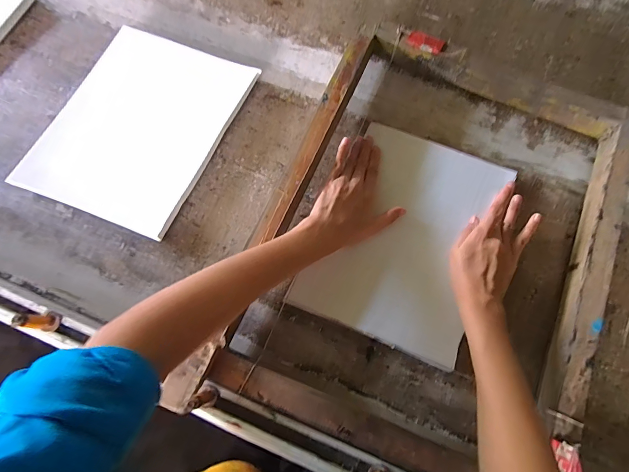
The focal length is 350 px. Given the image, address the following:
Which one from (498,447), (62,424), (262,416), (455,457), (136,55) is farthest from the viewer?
(136,55)

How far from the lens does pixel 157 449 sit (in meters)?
1.247

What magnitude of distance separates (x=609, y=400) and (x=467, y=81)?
17.30 inches

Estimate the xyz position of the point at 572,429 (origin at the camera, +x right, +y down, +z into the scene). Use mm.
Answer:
(261, 195, 334)

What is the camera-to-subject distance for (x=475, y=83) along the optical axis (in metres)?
0.472

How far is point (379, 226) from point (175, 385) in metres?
0.274

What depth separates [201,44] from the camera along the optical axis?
0.553 m

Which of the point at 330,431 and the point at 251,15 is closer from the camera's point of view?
the point at 330,431

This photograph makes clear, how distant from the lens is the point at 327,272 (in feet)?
1.455

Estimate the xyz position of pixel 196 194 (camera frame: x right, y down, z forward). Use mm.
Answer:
(-151, -55, 482)

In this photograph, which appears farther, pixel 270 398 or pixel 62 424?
pixel 270 398

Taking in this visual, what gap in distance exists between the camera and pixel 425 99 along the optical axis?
50.4cm

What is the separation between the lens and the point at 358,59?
1.546 ft

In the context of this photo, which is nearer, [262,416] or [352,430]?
[352,430]

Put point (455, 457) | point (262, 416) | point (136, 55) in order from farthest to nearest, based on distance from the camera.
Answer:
point (136, 55)
point (262, 416)
point (455, 457)

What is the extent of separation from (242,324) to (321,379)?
0.114 m

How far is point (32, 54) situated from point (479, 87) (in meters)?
0.655

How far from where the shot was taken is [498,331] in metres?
0.346

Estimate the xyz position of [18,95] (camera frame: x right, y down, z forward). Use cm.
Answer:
(-41.1, -19.8, 53.9)

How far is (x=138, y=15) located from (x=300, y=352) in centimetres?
55.8

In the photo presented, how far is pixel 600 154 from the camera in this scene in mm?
439

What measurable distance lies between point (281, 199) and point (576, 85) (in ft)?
1.608

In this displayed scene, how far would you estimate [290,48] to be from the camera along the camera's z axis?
0.540 meters
